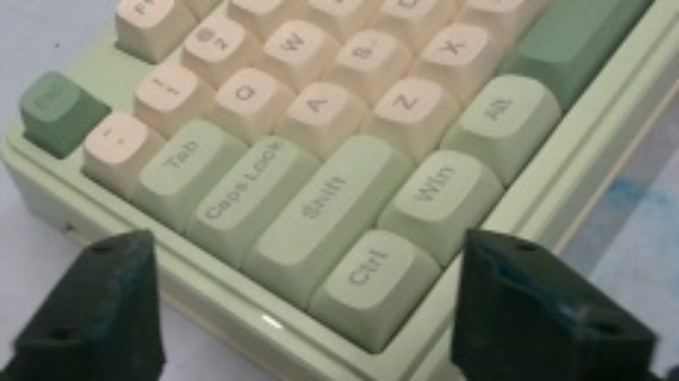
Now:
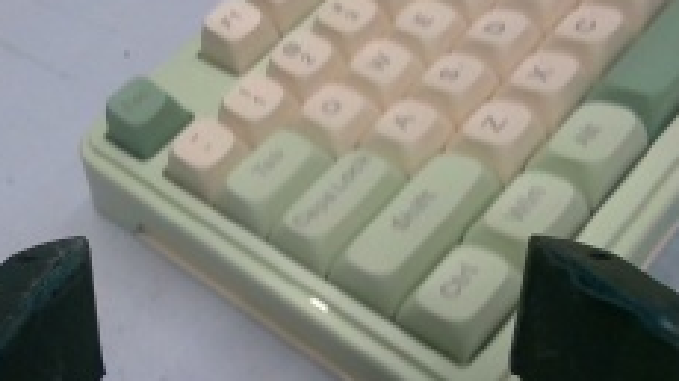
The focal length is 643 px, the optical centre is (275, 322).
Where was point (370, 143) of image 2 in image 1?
[283, 129]
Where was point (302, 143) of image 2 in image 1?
[216, 132]
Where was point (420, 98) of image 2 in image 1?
[333, 79]
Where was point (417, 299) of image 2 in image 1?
[327, 288]
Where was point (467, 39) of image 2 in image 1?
[381, 15]
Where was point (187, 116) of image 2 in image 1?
[105, 109]
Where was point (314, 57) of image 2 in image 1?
[228, 42]
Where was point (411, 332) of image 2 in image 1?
[323, 321]
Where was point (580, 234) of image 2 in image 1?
[491, 213]
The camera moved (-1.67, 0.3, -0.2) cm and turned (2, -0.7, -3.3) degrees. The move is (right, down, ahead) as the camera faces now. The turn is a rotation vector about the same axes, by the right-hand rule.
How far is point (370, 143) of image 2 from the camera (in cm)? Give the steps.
Match in image 1: (283, 129)
Lens distortion: small
Without the rotation = (283, 129) rotated by (-2, 0.7, 3.3) degrees = (301, 154)
Disparity in x = 301 - 370 = -69 px
Pixels from centre = 301 - 275 = 26 px
Depth = (focal length · move right - pixels from centre · move ahead) / disparity = (643 · (-1.67) - 26 · (-0.2)) / (-69) = (-1073.81 - (-5.2)) / (-69) = -1068.61 / (-69) = 15.5 cm
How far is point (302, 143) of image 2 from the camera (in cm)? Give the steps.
Match in image 1: (216, 132)
Lens distortion: small
Without the rotation = (216, 132) rotated by (-2, 0.7, 3.3) degrees = (235, 154)
Disparity in x = 235 - 302 = -67 px
Pixels from centre = 235 - 275 = -40 px
Depth = (focal length · move right - pixels from centre · move ahead) / disparity = (643 · (-1.67) - (-40) · (-0.2)) / (-67) = (-1073.81 - 8) / (-67) = -1081.81 / (-67) = 16.1 cm
